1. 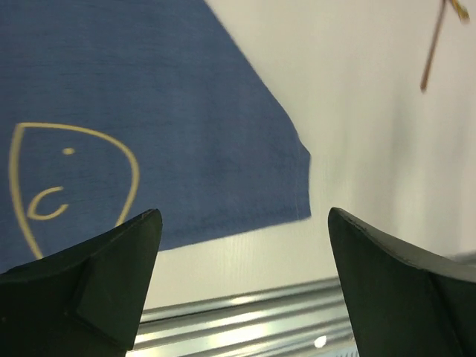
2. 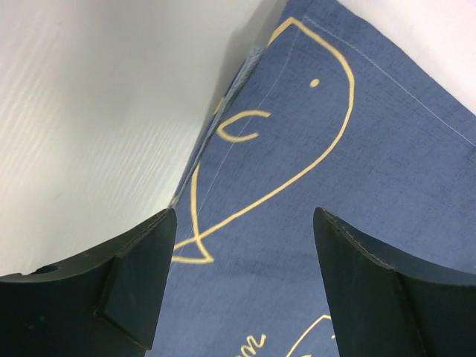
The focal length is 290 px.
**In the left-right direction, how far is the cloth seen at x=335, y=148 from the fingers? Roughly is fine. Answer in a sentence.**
The side-to-side move that centers the gripper on the cloth seen at x=335, y=148 is 8 centimeters right.

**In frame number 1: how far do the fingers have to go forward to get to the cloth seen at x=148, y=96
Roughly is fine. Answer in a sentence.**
The approach depth from the fingertips to the cloth seen at x=148, y=96 is about 19 centimeters.

